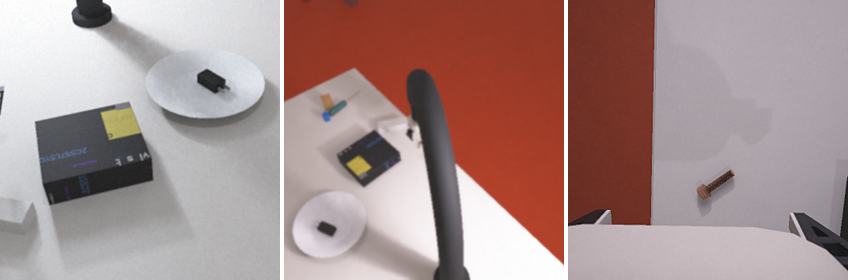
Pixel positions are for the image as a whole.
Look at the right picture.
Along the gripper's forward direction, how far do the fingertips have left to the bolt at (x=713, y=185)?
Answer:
6.1 cm in the pointing direction.
